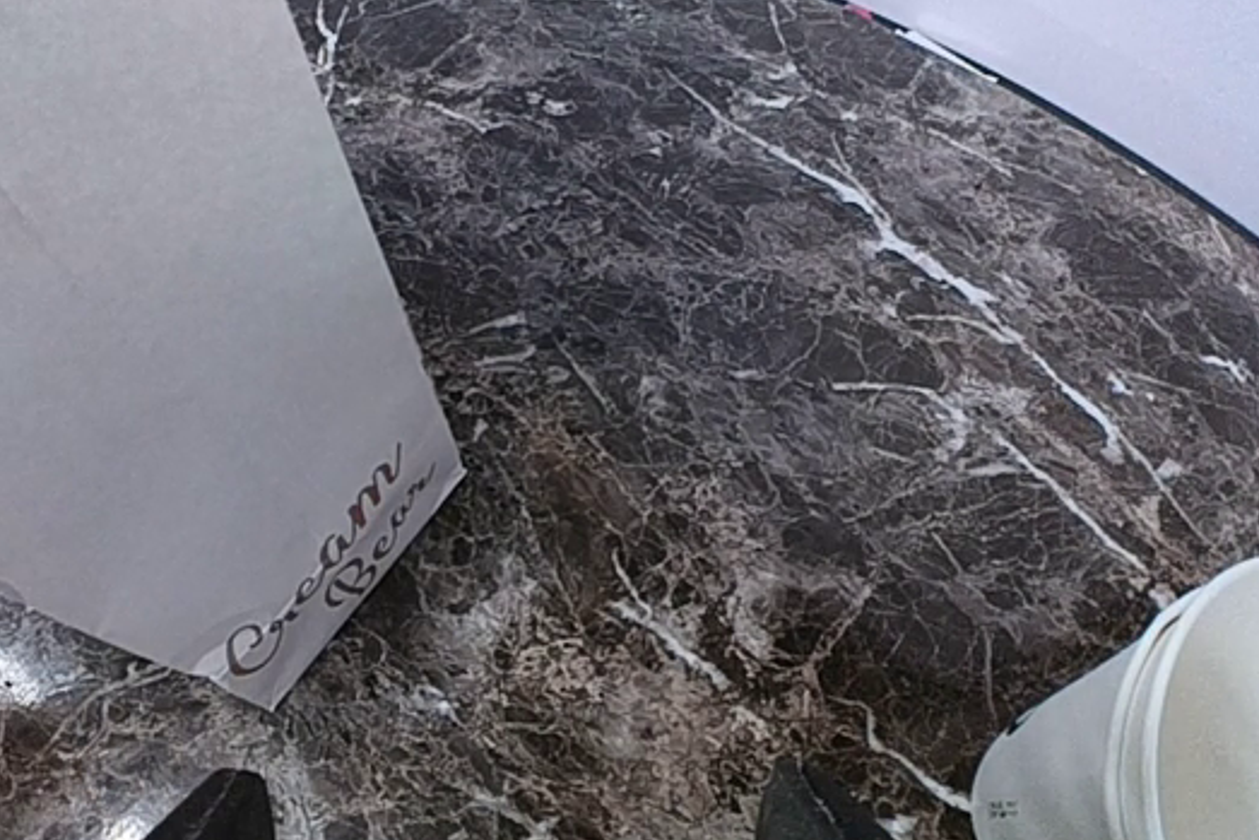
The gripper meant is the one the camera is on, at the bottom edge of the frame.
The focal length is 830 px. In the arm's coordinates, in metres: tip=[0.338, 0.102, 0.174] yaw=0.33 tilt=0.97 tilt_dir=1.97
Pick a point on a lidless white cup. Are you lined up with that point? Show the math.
Lidless white cup: at (1171, 768)
Going straight down, the gripper lands at: (569, 822)
Error right in the picture ≈ 0.122 m
Error up in the picture ≈ -0.008 m, ignoring height (the point only appears above the landing spot because of the viewpoint)
Picture right, in the arm's axes = (cos(yaw), sin(yaw)) = (cos(0.33), sin(0.33)) = (0.946, 0.324)
Picture up, in the arm's axes = (-sin(yaw), cos(yaw)) = (-0.324, 0.946)
Move = error right × picture right + error up × picture up = 0.122 × (0.946, 0.324) + (-0.008) × (-0.324, 0.946) = (0.118, 0.032) m
New position = tip + move = (0.338, 0.102) + (0.118, 0.032) = (0.456, 0.134) m
Length of the move = √(0.118² + 0.032²) = 0.122 m
Lined up (within 0.02 m)? 0.122 ≥ 0.02, so no
